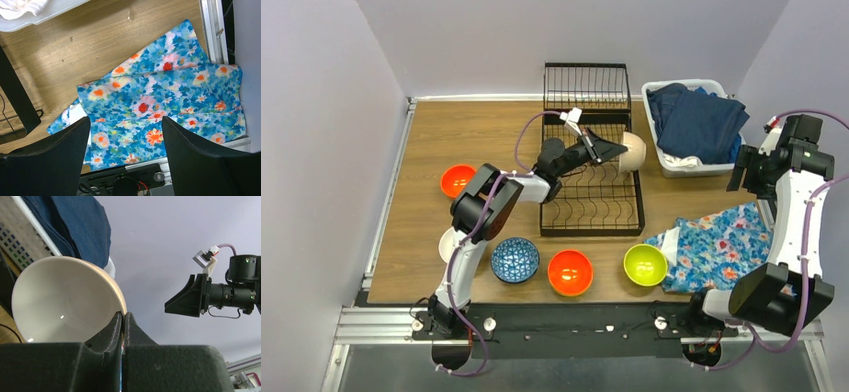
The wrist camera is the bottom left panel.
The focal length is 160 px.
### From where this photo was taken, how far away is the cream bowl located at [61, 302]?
6.7in

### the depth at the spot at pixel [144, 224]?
21.5in

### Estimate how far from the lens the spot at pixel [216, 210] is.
20.3in

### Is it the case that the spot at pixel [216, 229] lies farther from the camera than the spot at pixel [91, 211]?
yes

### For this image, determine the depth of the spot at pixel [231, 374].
28.8in

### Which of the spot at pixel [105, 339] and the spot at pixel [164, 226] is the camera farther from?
the spot at pixel [164, 226]

